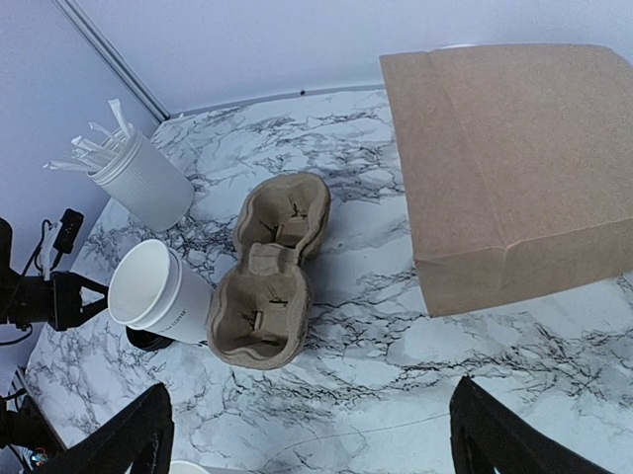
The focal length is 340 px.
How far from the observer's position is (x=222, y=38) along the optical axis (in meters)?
0.554

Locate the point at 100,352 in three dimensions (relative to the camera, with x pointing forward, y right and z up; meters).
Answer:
(0.445, -0.326, -0.186)

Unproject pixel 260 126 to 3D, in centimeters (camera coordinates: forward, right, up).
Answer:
(57.4, -8.4, 18.7)

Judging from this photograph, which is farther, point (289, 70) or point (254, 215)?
point (289, 70)

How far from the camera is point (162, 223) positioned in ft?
1.689

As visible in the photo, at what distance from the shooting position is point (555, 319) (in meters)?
0.240

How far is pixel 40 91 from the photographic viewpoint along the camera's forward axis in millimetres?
541

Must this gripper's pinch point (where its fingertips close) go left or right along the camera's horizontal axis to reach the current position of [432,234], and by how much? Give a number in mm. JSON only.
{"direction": "right", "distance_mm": 77}

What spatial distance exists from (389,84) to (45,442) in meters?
0.718

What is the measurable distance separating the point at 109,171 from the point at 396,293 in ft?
1.312

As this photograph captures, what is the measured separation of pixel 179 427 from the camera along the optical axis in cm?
32.8

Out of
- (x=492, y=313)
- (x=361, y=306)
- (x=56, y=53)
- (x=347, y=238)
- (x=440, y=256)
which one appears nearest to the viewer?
(x=440, y=256)

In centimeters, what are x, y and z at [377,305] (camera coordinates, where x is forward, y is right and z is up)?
(32.2, 6.7, -7.0)

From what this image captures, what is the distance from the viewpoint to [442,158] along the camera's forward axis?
9.21 inches

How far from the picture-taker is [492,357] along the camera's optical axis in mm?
250

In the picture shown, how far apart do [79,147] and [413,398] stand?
0.458m

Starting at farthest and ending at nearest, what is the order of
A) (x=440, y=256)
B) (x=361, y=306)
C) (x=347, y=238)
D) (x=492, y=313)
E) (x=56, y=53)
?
(x=56, y=53) → (x=347, y=238) → (x=361, y=306) → (x=492, y=313) → (x=440, y=256)

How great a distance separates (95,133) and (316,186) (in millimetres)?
634

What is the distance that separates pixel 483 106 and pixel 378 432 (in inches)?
11.44

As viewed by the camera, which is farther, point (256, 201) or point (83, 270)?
point (83, 270)

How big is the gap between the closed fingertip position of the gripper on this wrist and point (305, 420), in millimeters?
228

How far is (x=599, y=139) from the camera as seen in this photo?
184 millimetres

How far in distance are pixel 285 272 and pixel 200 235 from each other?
20.9 centimetres

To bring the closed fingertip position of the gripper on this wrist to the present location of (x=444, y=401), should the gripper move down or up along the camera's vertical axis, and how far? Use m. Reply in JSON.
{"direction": "down", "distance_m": 0.090}

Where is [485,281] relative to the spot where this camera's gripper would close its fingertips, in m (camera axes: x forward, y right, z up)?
(0.129, 0.127, 0.017)

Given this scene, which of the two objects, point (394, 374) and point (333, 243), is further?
point (333, 243)

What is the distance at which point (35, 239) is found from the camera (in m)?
0.574
